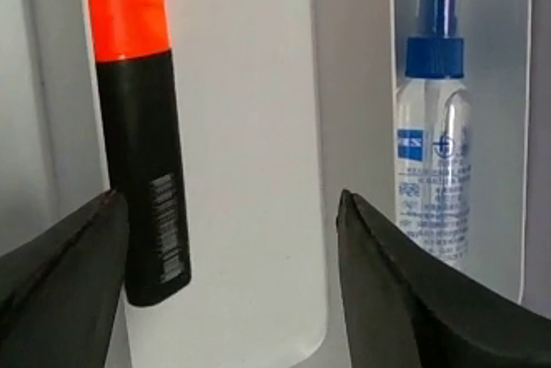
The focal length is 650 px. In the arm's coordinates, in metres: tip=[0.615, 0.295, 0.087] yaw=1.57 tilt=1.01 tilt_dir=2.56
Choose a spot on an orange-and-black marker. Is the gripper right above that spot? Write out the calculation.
Orange-and-black marker: at (127, 5)
Spot straight below the gripper: (136, 183)
Error right in the image ≈ -0.004 m
Error up in the image ≈ 0.048 m
Image right, in the arm's axes = (cos(yaw), sin(yaw)) = (cos(1.57), sin(1.57)) = (0.001, 1.000)
Image up, in the arm's axes = (-sin(yaw), cos(yaw)) = (-1.000, 0.001)
Move = error right · image right + error up · image up = -0.004 · (0.001, 1.000) + 0.048 · (-1.000, 0.001) = (-0.048, -0.004) m
New position = tip + move = (0.615, 0.295) + (-0.048, -0.004) = (0.567, 0.291) m
Distance to move = √((-0.048)² + (-0.004)²) = 0.048 m
Lined up (within 0.02 m)? 0.048 ≥ 0.02, so no
